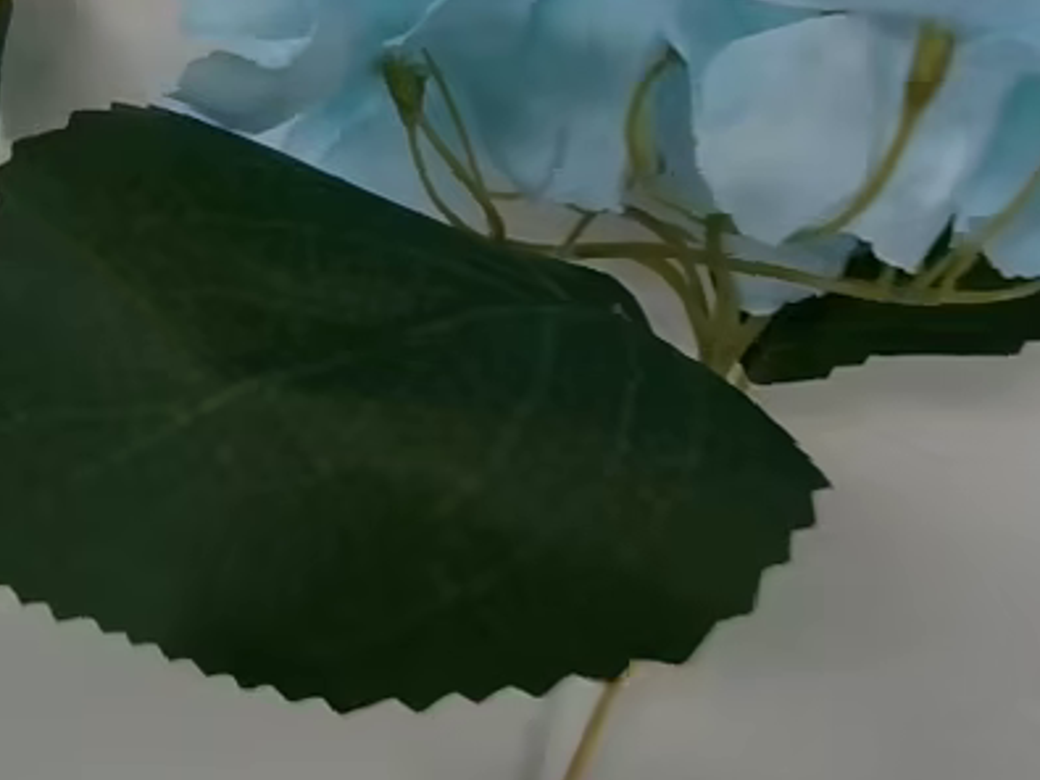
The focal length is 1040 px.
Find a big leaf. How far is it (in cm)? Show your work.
Location: (217, 401)
Edges: (290, 693), (444, 228)
Apparent size = √((444 - 290)² + (693 - 228)²) = 490 px
Physical size ≈ 5.2 cm
Depth = focal length · physical size / apparent size = 1040 · 5.2 / 490 = 11.0 cm
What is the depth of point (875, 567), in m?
0.205
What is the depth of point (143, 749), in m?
0.223
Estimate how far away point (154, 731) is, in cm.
22.1
